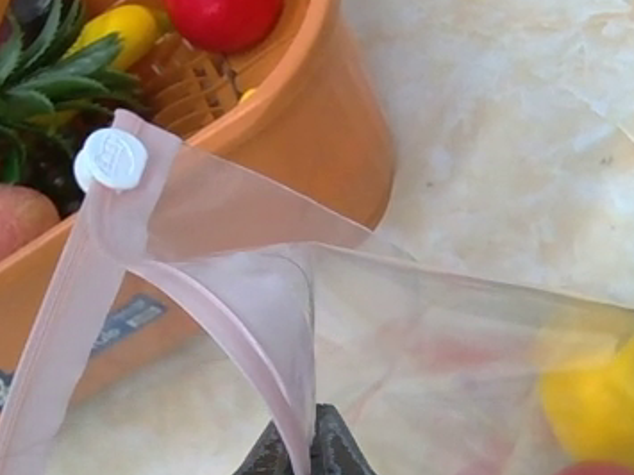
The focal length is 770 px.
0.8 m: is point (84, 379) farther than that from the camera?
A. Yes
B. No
B

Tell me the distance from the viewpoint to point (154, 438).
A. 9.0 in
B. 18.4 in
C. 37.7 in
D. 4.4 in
B

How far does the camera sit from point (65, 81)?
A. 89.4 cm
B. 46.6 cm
B

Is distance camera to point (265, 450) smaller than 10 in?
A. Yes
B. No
A

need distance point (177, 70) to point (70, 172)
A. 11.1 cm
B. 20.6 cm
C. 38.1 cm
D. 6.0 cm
A

